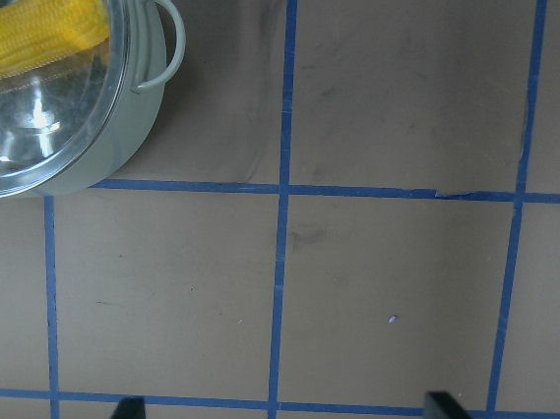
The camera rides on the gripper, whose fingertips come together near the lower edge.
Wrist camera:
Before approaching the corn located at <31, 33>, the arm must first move 0.183 m left and 0.199 m up.
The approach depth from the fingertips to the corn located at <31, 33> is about 0.217 m.
